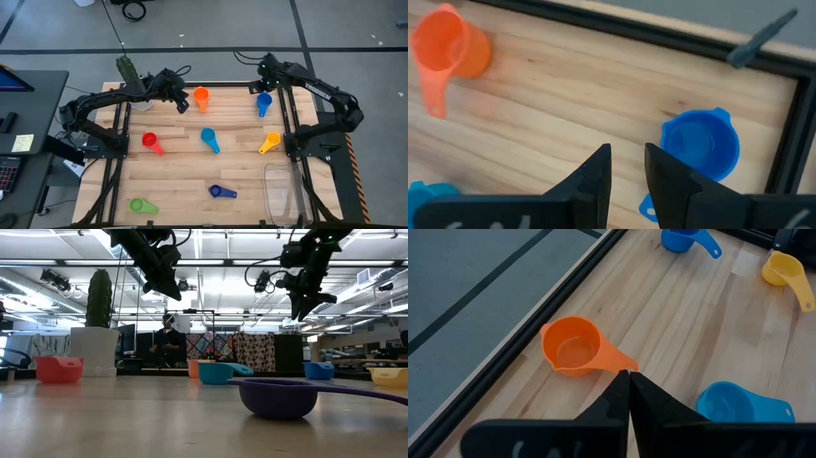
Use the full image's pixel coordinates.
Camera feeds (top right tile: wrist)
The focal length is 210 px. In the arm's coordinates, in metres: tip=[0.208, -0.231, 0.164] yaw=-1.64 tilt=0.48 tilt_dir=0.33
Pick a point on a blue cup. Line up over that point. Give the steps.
Blue cup: pixel (700, 143)
Where the gripper would land: (642, 138)
Offset right in the image ≈ 0.076 m
Offset up in the image ≈ -0.006 m
Image right, in the arm's axes = (cos(yaw), sin(yaw)) = (cos(-1.64), sin(-1.64)) = (-0.069, -0.998)
Image up, in the arm's axes = (-sin(yaw), cos(yaw)) = (0.998, -0.069)
Move = offset right × image right + offset up × image up = 0.076 × (-0.069, -0.998) + (-0.006) × (0.998, -0.069) = (-0.011, -0.075) m
Target = tip + move = (0.208, -0.231) + (-0.011, -0.075) = (0.197, -0.306) m
Distance to move = √((-0.011)² + (-0.075)²) = 0.076 m
Lined up before the move (within 0.02 m)? 0.076 ≥ 0.02, so no
